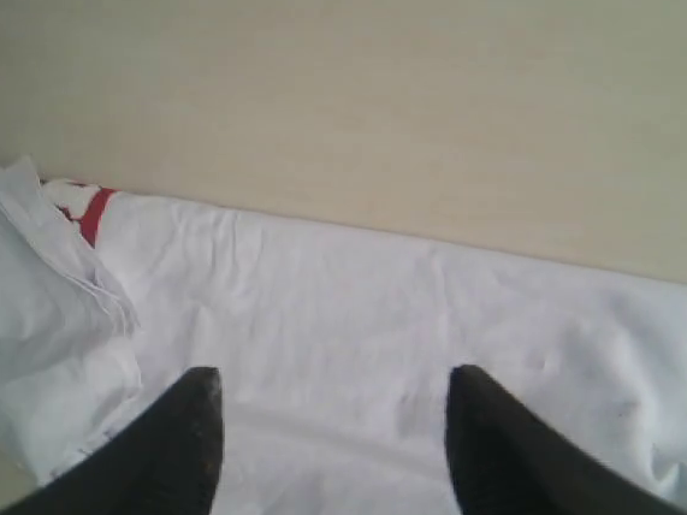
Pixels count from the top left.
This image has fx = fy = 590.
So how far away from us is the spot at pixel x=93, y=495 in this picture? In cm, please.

In this image, the depth of the spot at pixel x=93, y=495 is roughly 7.3 centimetres.

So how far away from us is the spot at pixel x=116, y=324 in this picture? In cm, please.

In this image, the depth of the spot at pixel x=116, y=324 is roughly 38.5 centimetres.

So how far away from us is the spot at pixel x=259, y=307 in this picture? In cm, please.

In this image, the depth of the spot at pixel x=259, y=307 is roughly 36.4 centimetres.

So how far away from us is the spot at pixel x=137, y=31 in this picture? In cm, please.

In this image, the depth of the spot at pixel x=137, y=31 is roughly 45.8 centimetres.

